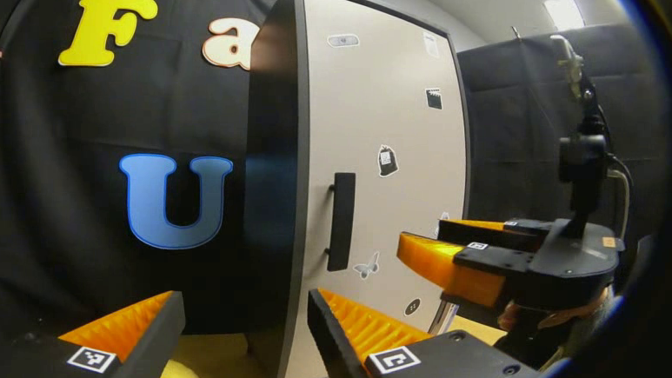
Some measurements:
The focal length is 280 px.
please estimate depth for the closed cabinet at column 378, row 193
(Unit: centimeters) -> 42.5
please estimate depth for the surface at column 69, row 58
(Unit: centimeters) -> 41.3
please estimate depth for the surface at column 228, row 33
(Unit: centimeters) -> 74.4
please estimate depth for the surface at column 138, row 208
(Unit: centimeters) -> 59.8
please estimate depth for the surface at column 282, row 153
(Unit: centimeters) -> 41.7
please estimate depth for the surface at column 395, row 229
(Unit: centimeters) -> 45.0
